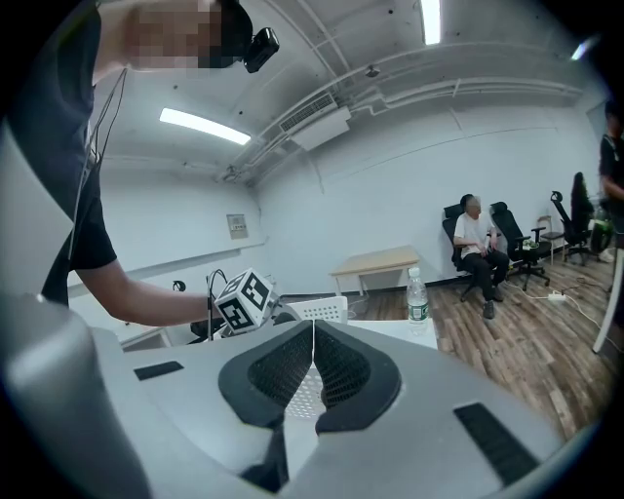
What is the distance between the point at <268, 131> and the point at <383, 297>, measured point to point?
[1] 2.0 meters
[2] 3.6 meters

2

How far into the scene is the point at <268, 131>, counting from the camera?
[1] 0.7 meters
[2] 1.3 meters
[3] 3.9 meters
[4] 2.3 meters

4

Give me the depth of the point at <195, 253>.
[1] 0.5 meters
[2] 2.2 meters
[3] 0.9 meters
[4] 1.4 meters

2

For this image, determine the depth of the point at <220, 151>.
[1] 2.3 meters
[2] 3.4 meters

1

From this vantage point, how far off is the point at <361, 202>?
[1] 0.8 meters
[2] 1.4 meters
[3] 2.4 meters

3

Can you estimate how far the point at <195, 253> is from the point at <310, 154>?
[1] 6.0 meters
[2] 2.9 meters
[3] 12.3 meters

2

